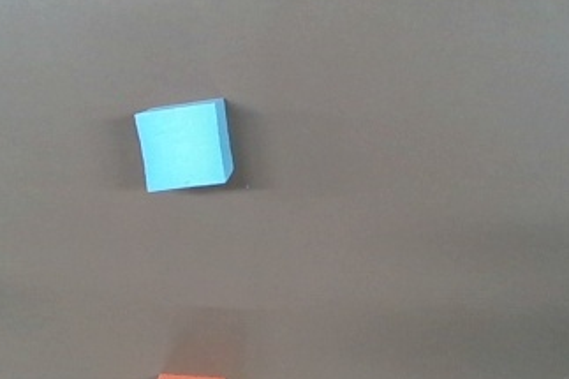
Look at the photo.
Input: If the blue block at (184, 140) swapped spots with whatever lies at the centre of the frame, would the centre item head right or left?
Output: left
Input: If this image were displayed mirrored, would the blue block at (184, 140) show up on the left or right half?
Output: right
